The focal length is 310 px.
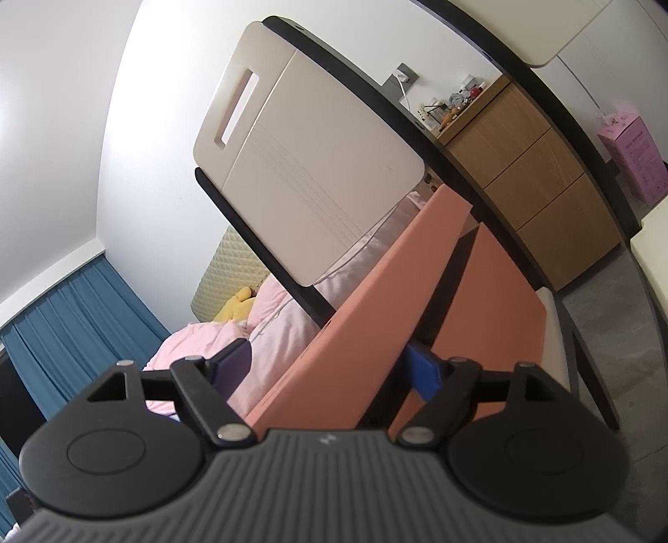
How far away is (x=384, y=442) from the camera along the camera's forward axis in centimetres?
5.3

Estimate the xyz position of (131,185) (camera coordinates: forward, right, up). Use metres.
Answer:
(2.032, -1.520, 0.665)

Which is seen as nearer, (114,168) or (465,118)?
(465,118)

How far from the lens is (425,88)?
970mm

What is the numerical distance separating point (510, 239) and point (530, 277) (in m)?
0.05

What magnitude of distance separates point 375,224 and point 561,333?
25.8 centimetres

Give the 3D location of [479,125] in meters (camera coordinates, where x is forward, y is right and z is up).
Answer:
(0.614, 0.364, 0.343)

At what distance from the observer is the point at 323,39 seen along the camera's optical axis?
101.6 centimetres

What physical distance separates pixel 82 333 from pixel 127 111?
2.05 metres

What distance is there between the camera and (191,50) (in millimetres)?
1271

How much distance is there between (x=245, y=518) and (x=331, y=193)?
39.6 centimetres

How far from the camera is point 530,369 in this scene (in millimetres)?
76

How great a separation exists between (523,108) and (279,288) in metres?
0.92

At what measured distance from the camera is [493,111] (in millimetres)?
583

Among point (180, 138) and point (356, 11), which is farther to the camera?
point (180, 138)

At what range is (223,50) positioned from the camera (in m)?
1.20

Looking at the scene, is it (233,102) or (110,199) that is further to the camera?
(110,199)

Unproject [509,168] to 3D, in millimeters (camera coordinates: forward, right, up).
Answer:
(632, 444, 245)

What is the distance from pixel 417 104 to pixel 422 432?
1.21 m

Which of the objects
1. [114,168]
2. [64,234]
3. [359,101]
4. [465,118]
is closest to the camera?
[359,101]

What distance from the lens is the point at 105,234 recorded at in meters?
2.61

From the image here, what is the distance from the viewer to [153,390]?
0.263 ft

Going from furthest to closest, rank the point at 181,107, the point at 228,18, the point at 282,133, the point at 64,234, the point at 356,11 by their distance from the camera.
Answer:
the point at 64,234 → the point at 181,107 → the point at 228,18 → the point at 356,11 → the point at 282,133
